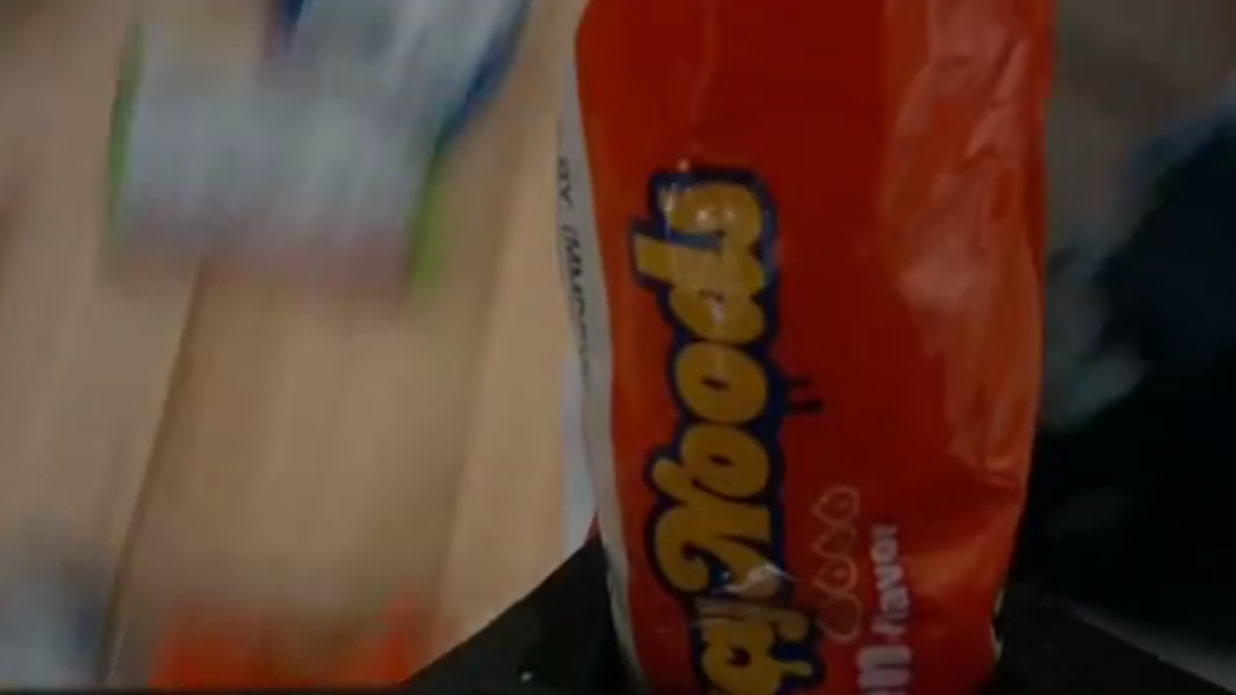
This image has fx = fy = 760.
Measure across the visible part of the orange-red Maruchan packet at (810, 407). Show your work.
Physical size ≈ 3.7 cm
Edge pixels: (586, 407), (1035, 407)
Size in the image = 1035 - 586 = 449 px
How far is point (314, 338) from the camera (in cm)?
37.1
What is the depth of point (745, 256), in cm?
5.7
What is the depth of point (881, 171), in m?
0.055
